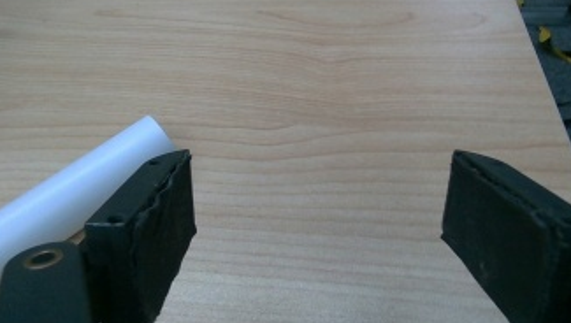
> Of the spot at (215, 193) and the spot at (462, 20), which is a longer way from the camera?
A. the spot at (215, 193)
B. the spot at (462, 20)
B.
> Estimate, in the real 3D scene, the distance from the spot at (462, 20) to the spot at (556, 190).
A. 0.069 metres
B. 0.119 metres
B.
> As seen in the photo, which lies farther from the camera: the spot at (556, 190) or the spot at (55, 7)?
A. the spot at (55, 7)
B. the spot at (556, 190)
A.
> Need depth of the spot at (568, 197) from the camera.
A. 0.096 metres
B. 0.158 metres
B.
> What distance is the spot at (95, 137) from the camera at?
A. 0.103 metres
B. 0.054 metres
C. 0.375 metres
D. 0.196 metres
D.
